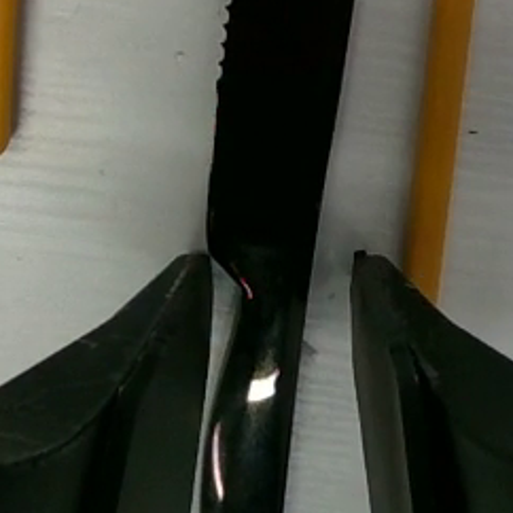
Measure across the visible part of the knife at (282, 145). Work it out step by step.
True size ~ 1.9 cm
Endpoints: (215, 136), (328, 151)
Size in pixels = sqrt((328 - 215)**2 + (151 - 136)**2) = 114 px
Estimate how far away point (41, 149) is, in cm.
13.7
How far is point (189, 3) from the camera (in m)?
0.129
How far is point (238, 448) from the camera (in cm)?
15.6
